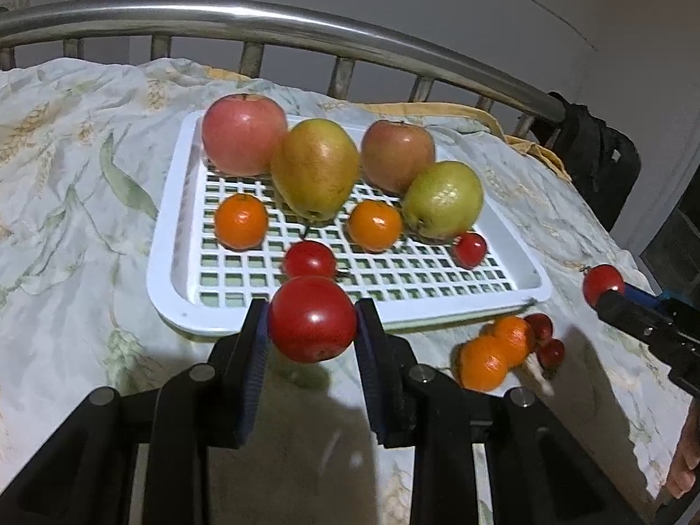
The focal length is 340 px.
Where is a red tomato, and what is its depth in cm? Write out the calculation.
Pixel: (313, 319)
Edges: (269, 320), (357, 320)
Apparent span = 357 − 269 = 88 px
Actual span ≈ 2.9 cm
Depth = focal length × actual span ÷ apparent span = 340 × 2.9 ÷ 88 = 11.2 cm
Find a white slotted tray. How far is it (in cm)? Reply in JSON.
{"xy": [167, 227], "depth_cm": 19.7}
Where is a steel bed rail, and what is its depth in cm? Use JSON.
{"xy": [261, 12], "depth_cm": 39.5}
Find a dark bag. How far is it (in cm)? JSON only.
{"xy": [598, 156], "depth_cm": 61.0}
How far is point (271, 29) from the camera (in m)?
0.410
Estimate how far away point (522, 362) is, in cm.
20.1
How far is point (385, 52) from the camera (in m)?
0.457
